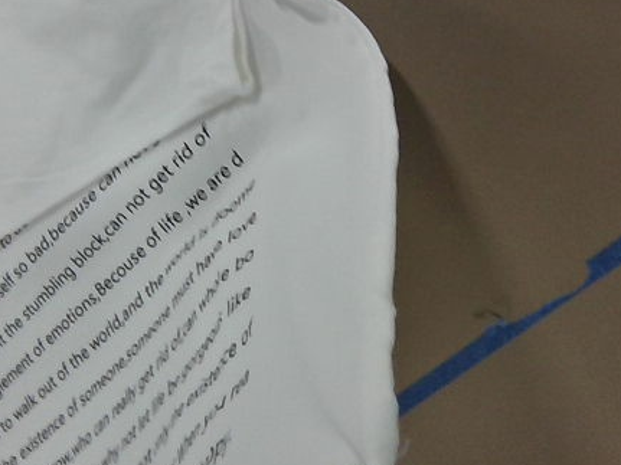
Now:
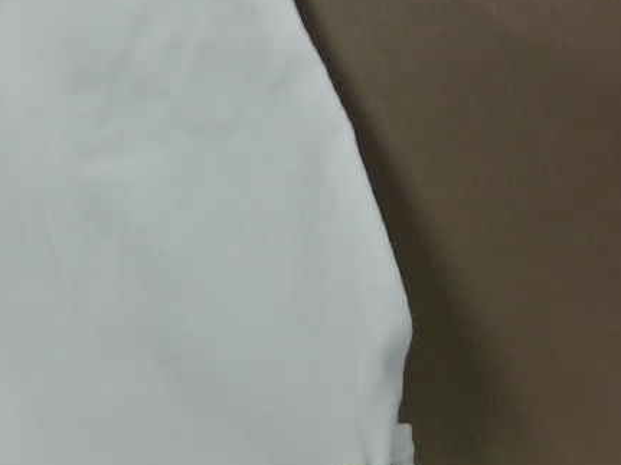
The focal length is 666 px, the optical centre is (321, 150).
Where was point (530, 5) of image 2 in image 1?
out of view
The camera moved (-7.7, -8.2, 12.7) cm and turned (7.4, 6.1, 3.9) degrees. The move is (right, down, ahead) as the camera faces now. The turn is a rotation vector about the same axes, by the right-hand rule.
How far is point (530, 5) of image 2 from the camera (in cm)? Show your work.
Match in image 1: out of view, so can't triangulate
Depth ≈ 22.3 cm
